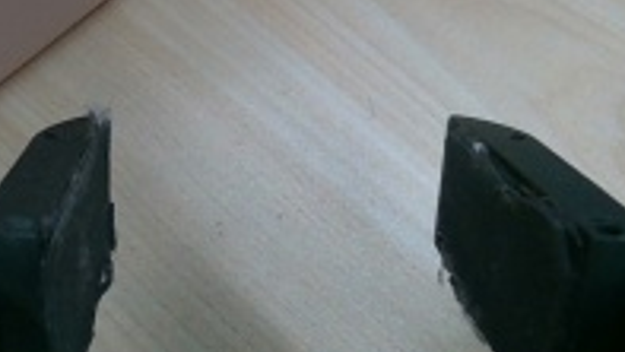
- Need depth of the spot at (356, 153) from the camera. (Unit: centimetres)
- ~16.2 cm
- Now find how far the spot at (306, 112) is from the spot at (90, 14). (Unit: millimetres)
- ~58 mm
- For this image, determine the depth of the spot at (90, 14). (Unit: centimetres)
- ~16.1 cm
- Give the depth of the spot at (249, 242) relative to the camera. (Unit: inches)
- ~5.9 in
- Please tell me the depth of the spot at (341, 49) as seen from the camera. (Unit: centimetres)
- ~17.3 cm
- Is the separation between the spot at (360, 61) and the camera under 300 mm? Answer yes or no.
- yes
